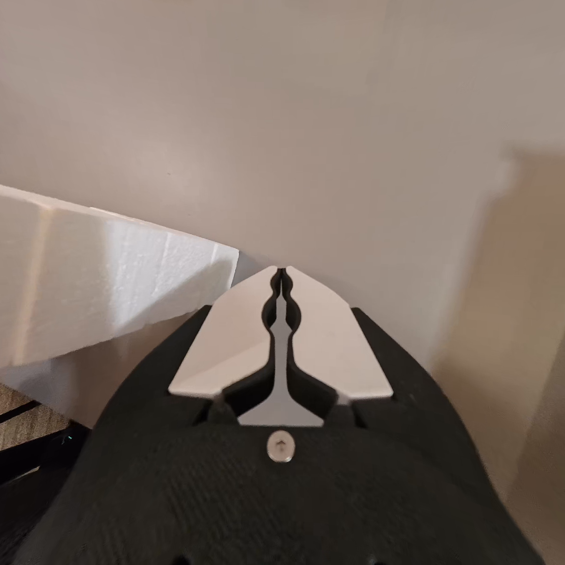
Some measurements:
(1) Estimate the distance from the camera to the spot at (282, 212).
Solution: 0.202 m
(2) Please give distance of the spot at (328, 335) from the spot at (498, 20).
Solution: 0.258 m
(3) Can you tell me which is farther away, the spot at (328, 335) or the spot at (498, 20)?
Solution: The spot at (498, 20)
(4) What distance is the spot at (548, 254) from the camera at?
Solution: 0.166 m
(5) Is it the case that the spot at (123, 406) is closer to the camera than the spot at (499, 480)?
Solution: Yes
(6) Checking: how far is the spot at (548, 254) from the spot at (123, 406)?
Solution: 0.255 m
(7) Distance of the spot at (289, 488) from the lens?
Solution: 0.045 m
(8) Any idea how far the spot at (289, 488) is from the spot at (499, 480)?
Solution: 0.233 m
